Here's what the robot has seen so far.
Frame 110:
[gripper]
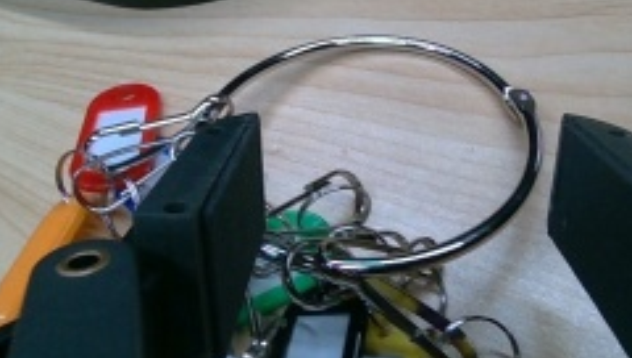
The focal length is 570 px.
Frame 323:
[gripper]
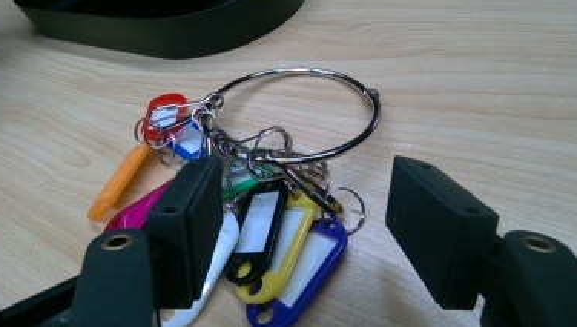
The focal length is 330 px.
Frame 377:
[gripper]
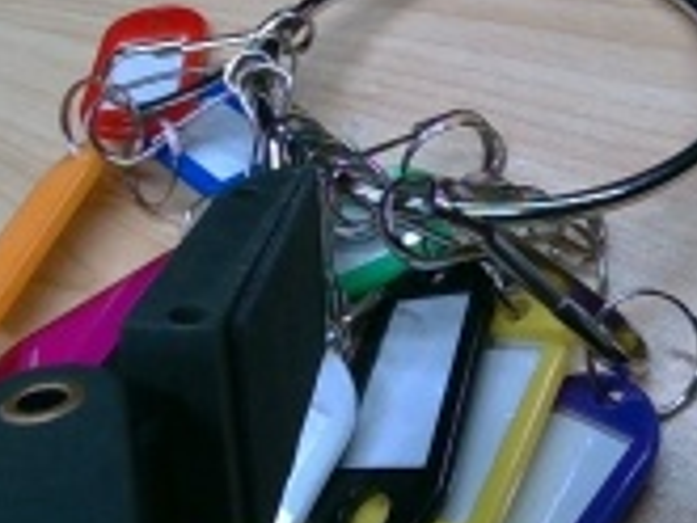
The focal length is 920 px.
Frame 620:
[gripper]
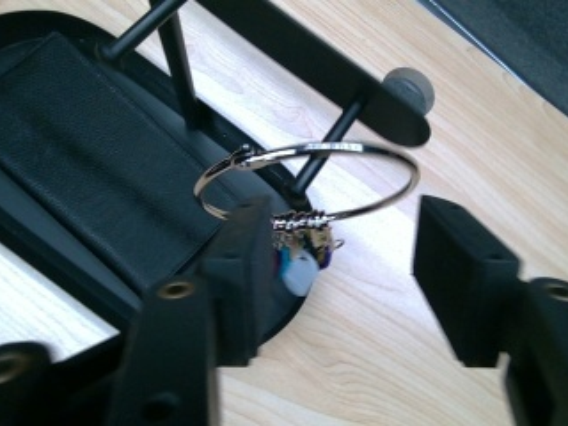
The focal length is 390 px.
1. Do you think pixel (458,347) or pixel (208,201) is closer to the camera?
Pixel (458,347).
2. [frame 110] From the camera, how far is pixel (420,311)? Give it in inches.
Approx. 4.5 inches.
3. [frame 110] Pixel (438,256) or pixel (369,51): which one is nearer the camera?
Pixel (438,256).
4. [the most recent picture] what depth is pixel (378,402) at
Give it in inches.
Approx. 11.2 inches.
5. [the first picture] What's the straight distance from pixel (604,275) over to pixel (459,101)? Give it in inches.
Approx. 3.2 inches.
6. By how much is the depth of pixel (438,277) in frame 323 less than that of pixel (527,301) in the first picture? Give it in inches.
1.7 inches.
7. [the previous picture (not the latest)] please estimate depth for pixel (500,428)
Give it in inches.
Approx. 4.7 inches.
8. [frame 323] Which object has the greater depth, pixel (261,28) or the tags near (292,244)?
Pixel (261,28).
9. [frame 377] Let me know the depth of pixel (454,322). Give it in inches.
Approx. 5.2 inches.
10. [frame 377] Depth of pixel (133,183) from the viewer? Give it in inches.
Approx. 6.9 inches.
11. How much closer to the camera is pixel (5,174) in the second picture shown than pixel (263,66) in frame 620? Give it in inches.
5.4 inches.
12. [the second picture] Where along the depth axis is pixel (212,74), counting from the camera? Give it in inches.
Approx. 8.4 inches.
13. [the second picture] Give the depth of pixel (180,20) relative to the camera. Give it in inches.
Approx. 8.1 inches.
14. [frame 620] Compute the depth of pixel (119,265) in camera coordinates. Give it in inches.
Approx. 10.5 inches.
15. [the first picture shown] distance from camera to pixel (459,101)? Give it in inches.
Approx. 6.1 inches.
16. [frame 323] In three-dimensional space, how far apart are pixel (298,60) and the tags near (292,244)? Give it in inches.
Approx. 5.0 inches.
